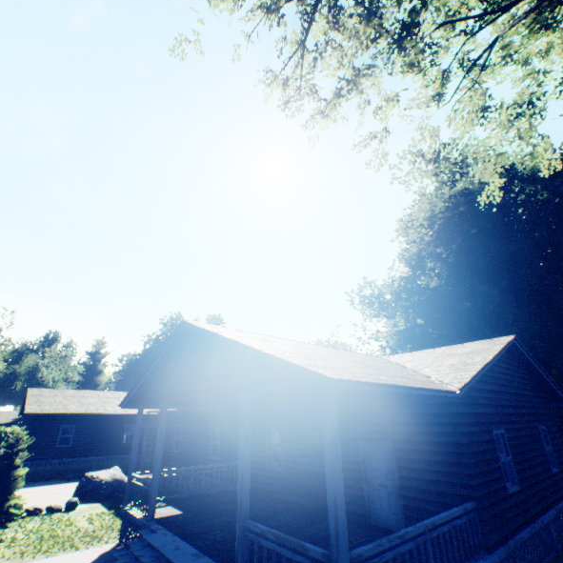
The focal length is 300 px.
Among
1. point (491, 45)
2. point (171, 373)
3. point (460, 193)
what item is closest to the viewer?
point (491, 45)

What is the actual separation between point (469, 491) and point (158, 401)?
955 cm

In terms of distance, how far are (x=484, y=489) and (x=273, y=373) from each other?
20.6 ft

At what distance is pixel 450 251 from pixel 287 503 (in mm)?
21205

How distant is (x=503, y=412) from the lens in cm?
1009

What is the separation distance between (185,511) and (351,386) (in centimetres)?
944

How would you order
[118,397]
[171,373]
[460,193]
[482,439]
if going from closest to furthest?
[482,439] → [171,373] → [460,193] → [118,397]

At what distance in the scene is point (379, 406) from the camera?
31.6 ft

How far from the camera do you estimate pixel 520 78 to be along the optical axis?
12.5 m

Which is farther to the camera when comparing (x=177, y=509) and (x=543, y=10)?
(x=177, y=509)

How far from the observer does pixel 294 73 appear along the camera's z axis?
14.0m

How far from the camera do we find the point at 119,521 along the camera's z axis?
1219 cm

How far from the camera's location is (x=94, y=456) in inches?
979

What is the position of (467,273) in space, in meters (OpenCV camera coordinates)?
(14.47, -0.52, 24.25)

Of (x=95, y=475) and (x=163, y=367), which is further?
(x=95, y=475)

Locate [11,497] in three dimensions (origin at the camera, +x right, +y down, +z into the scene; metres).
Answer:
(-10.24, 8.23, 11.03)

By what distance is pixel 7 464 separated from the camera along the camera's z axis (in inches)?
430

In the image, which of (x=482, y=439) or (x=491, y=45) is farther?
(x=482, y=439)

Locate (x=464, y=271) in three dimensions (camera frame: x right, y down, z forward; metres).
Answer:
(14.49, -0.75, 24.65)

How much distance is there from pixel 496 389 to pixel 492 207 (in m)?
18.7

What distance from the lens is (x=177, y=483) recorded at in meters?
18.2

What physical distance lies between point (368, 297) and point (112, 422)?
85.1 ft

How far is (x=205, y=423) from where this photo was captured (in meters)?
17.3
